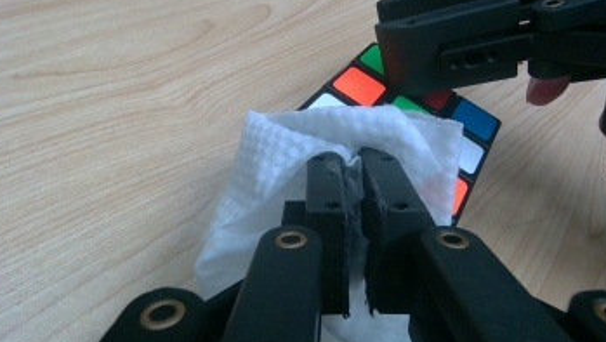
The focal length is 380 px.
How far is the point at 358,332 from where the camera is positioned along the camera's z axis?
85mm

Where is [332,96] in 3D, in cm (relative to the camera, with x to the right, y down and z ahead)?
(0.9, -2.4, 11.9)

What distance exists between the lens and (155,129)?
0.164m

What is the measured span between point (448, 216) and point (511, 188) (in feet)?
0.412

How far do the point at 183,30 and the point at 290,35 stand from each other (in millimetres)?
61

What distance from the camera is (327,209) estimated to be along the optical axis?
71 mm

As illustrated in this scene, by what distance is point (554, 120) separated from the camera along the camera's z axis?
0.241 metres

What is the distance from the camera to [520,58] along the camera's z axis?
0.342 ft

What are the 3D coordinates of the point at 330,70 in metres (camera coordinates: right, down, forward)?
(0.016, -0.058, 0.215)

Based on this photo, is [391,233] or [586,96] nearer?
[391,233]

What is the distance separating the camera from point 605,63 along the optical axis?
0.091 meters

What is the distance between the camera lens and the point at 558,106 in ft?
0.825

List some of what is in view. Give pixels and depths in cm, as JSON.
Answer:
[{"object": "white paper wipe", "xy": [271, 157], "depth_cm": 9.8}]

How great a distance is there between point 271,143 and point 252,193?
1.4 centimetres

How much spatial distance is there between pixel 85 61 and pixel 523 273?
22.2 centimetres

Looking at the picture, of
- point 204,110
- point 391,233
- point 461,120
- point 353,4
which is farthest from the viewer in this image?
point 353,4

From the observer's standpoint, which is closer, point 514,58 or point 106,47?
point 514,58

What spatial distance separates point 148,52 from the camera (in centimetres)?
18.9
